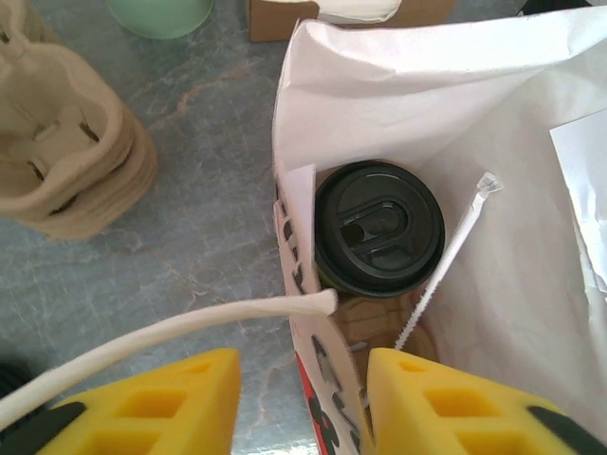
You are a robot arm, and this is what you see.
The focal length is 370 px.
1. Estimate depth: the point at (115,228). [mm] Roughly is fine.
332mm
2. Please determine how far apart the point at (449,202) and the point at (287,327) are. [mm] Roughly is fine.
179mm
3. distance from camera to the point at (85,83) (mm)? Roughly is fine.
237mm
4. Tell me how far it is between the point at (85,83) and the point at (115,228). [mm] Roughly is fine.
136mm
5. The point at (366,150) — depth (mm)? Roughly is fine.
212mm
